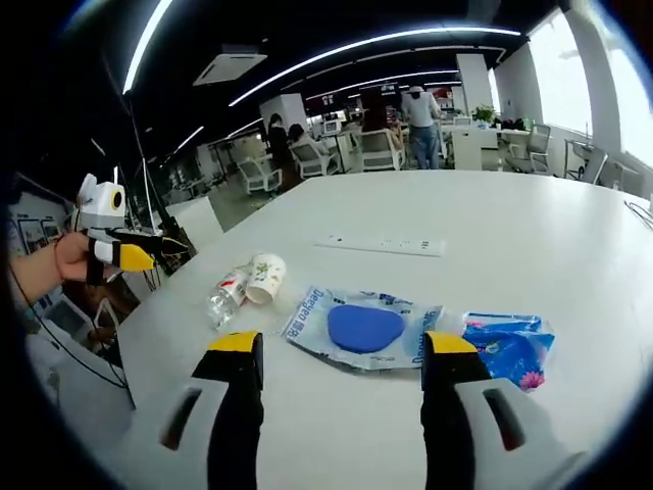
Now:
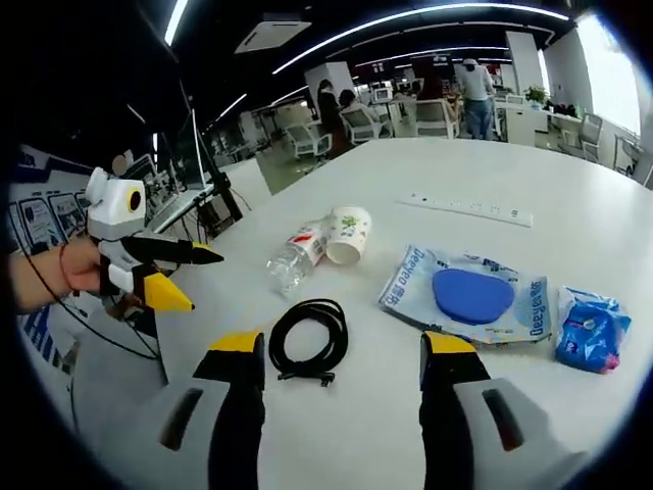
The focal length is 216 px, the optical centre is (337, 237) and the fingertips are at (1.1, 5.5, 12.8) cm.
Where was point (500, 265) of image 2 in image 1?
[396, 299]
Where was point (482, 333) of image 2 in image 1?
[364, 360]
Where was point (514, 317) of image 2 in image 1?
[401, 346]
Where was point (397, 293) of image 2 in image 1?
[297, 327]
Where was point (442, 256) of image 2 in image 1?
[340, 294]
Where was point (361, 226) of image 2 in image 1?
[273, 271]
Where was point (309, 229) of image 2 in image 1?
[233, 274]
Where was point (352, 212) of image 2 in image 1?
[266, 259]
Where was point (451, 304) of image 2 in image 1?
[341, 336]
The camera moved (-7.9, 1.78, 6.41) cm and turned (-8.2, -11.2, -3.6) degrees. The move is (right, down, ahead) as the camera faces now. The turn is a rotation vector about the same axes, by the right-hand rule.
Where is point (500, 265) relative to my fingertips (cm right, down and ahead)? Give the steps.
In image 1: (396, 299)
Lens distortion: too large to triangulate
Depth by eye ≈ 23.0 cm
Right of the camera ≈ 22.1 cm
Down from the camera ≈ 3.8 cm
From the fingertips = (right, down, depth) − fingertips = (22.1, 3.8, 23.0) − (1.1, 5.5, 12.8) = (21.0, -1.7, 10.2) cm
Would the fingertips close on that exact spot? no
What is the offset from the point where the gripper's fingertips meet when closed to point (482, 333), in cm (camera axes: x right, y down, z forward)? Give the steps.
In image 1: (364, 360)
Lens distortion: too large to triangulate
Depth by eye ≈ 17.1 cm
Right of the camera ≈ 15.1 cm
Down from the camera ≈ 10.0 cm
From the fingertips = (right, down, depth) − fingertips = (15.1, 10.0, 17.1) − (1.1, 5.5, 12.8) = (14.0, 4.5, 4.3) cm
Would the fingertips close on that exact spot? no
